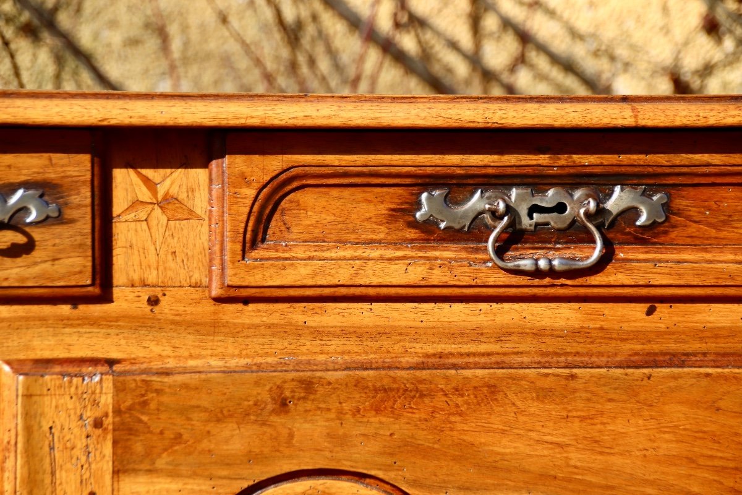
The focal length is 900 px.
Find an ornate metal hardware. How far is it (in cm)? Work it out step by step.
Pixel: (542, 215)
Opposite edges: (418, 219), (663, 215)
Apparent size = √((663 − 418)² + (219 − 215)²) = 245 px
True size ≈ 17.4 cm
Distance from the camera = focal length × true size ÷ apparent size = 900 × 17.4 ÷ 245 = 63.9 cm
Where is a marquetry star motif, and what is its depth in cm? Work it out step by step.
Pixel: (156, 205)
Opposite edges: (135, 168), (159, 253)
Apparent size = √((159 − 135)² + (253 − 168)²) = 88 px
True size ≈ 6.2 cm
Distance from the camera = focal length × true size ÷ apparent size = 900 × 6.2 ÷ 88 = 63.4 cm
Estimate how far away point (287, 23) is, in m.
0.862
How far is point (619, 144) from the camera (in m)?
0.642
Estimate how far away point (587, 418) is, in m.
0.655
